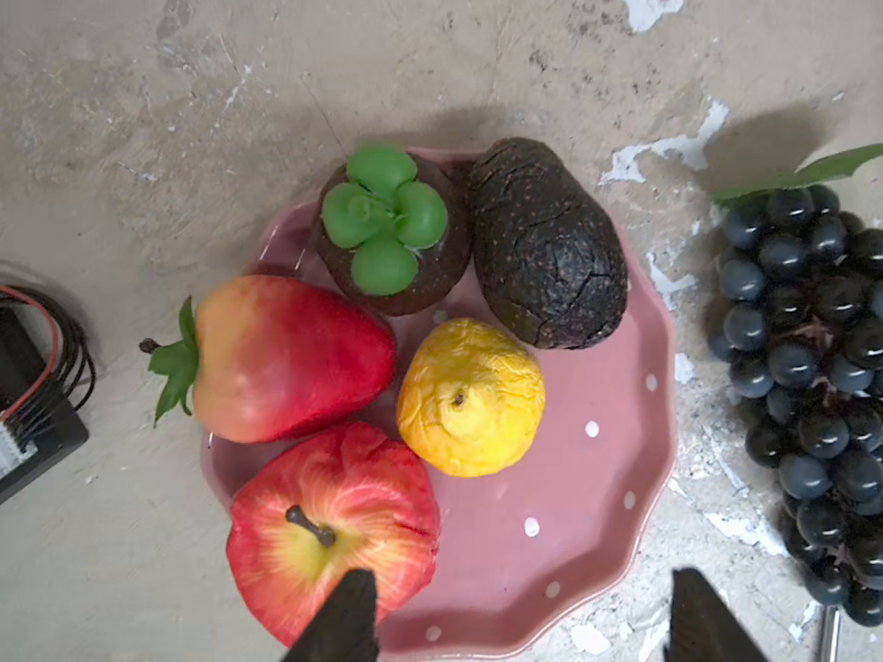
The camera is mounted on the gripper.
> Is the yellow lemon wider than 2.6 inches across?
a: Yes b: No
b
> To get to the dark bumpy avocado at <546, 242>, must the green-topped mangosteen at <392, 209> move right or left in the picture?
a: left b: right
b
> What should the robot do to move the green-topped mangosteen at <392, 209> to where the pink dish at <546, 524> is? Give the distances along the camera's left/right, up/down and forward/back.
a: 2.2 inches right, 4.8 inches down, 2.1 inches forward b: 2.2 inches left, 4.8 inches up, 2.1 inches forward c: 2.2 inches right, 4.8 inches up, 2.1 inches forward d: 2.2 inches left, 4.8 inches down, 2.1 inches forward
a
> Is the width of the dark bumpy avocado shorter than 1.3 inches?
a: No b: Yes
a
